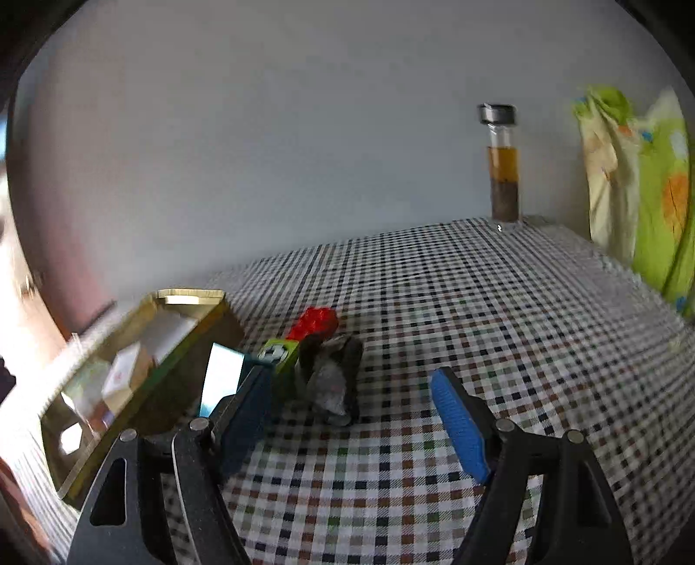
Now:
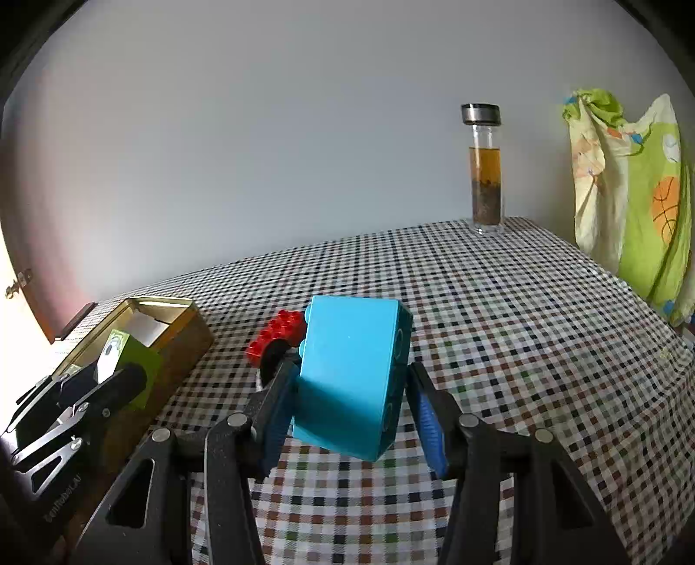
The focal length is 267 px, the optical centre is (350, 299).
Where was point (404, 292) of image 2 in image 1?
[431, 286]
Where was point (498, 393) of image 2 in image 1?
[525, 378]
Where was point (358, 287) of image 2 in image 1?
[386, 282]
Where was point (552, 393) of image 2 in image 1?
[575, 378]
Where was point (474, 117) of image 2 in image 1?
[491, 118]
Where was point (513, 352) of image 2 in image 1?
[537, 340]
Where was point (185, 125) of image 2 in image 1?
[207, 126]
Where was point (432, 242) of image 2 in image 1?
[455, 239]
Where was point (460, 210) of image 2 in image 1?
[480, 206]
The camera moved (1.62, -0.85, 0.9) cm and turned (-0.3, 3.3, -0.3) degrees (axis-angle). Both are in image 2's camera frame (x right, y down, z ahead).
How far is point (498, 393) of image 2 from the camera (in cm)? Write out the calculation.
Same point in image 1: (525, 378)
Lens distortion: too large to triangulate
Estimated depth ≈ 16.0 cm
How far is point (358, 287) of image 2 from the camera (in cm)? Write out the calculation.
Same point in image 1: (386, 282)
Lens distortion: small
Corrected for the turn = (386, 282) rotated by (0.3, -3.3, 0.3) degrees = (371, 281)
Shift in x = 371 - 358 = 13 px
Pixels from centre = 371 - 350 = 21 px
Depth = (focal length · move right - pixels from centre · move ahead) / shift = (267 · 1.62 - 21 · 0.9) / 13 = (432.54 - 18.9) / 13 = 413.64 / 13 = 31.8 cm
